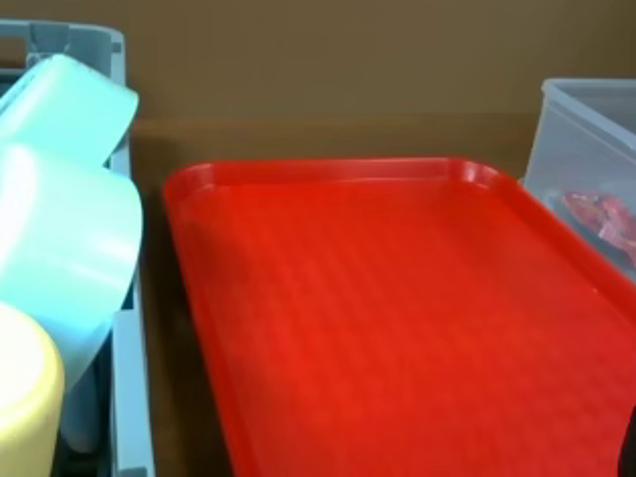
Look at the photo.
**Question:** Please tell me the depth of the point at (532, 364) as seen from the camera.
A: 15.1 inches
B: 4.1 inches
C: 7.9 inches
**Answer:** A: 15.1 inches

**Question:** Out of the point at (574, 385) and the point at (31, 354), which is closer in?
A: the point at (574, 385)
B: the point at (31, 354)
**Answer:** B: the point at (31, 354)

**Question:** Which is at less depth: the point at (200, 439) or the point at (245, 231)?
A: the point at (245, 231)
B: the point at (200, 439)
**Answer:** B: the point at (200, 439)

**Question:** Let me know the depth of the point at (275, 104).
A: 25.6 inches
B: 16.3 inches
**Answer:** A: 25.6 inches

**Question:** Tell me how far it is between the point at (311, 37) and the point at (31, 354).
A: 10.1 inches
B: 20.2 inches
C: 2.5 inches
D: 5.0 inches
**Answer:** B: 20.2 inches

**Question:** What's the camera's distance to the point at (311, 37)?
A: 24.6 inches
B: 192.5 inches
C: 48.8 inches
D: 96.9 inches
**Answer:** A: 24.6 inches

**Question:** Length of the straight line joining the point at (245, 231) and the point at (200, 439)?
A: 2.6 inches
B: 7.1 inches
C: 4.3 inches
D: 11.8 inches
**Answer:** B: 7.1 inches

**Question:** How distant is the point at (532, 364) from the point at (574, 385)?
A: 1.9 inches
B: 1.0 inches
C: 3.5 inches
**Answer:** B: 1.0 inches

